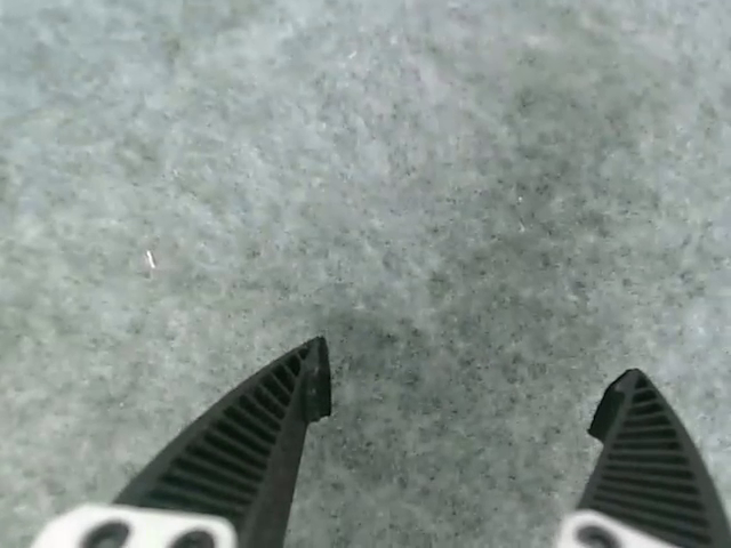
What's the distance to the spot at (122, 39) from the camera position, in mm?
Approximately 160 millimeters
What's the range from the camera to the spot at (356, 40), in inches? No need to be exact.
Approximately 7 inches
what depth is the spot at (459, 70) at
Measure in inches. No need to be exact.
Approximately 7 inches
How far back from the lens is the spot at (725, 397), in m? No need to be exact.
Approximately 0.17 meters
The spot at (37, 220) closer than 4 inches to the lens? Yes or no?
No
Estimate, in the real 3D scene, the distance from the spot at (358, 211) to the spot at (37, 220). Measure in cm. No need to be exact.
Approximately 10 centimeters
